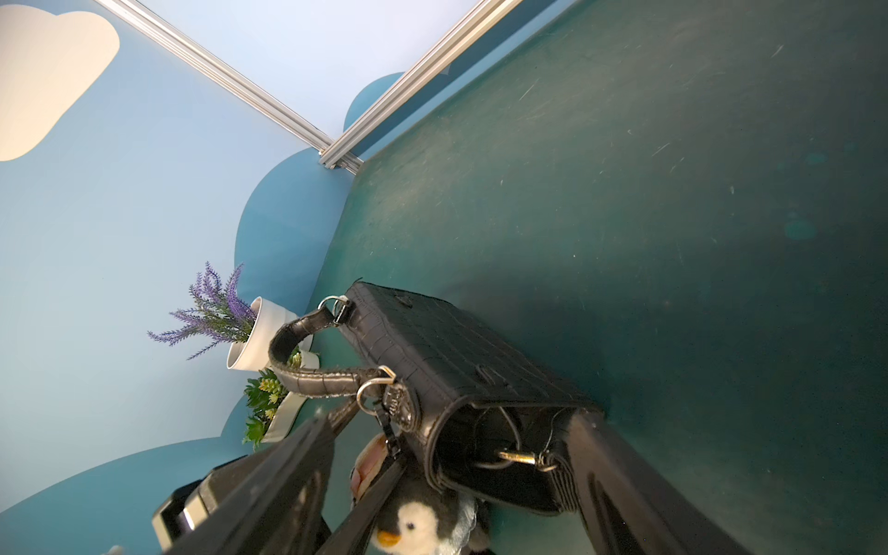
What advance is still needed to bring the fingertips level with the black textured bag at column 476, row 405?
4.9 cm
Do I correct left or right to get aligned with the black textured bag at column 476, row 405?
Right
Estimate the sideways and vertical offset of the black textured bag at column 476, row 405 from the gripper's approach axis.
Right 1.7 cm / down 3.8 cm
